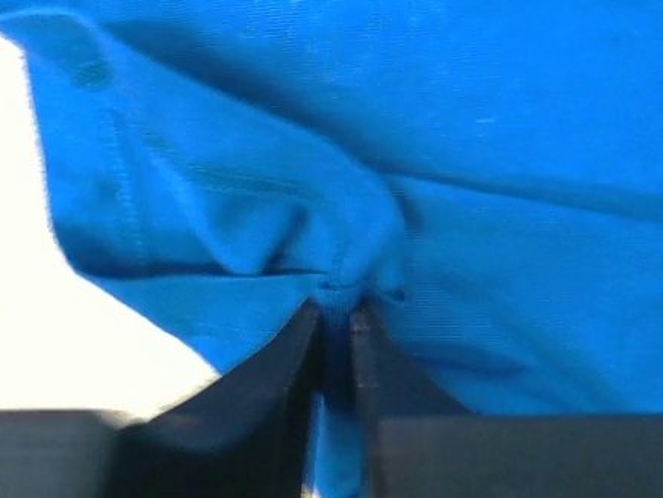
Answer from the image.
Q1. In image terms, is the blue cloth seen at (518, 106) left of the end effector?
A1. No.

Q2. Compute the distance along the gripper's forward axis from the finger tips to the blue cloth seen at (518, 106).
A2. About 2.9 cm.

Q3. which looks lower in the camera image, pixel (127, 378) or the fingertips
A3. Pixel (127, 378).

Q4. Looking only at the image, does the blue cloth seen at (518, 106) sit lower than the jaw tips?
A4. No.

